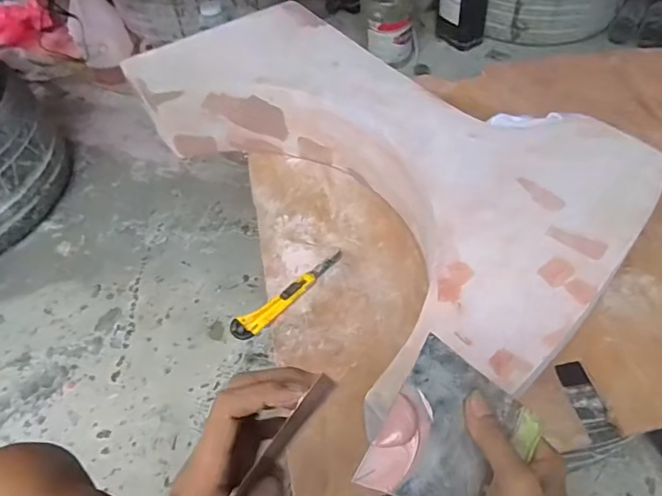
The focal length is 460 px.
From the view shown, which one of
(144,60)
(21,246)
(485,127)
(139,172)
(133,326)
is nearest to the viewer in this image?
(485,127)

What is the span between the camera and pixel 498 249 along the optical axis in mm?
531

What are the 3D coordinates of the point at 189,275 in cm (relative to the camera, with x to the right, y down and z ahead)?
(-32.1, 7.1, 110.0)

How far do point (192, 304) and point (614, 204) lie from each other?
837 mm

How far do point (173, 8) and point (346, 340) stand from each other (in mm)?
1469

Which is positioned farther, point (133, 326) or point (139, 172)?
point (139, 172)

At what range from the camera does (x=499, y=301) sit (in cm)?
48.8

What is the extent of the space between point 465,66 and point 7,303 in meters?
1.480

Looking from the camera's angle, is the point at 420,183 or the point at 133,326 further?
the point at 133,326

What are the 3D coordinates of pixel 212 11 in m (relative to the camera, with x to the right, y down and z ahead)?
(-0.355, -0.722, 1.580)

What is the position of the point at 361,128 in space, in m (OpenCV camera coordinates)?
(0.052, -0.183, 0.757)

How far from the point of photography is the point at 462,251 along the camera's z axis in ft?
1.759

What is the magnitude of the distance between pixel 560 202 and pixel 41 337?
104.0 centimetres

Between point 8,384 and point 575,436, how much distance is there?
3.397 feet

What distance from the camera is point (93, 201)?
131.1cm

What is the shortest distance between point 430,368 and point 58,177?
129.6 cm

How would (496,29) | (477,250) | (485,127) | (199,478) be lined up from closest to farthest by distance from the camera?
(199,478) → (477,250) → (485,127) → (496,29)

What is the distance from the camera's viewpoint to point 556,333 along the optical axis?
45.6cm

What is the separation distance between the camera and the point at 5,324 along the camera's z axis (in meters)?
1.059

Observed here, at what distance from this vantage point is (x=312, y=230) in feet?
2.544

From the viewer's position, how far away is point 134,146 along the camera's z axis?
1.380 m

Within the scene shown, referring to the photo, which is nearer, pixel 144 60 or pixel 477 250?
pixel 477 250

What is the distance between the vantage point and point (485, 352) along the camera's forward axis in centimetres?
45.2
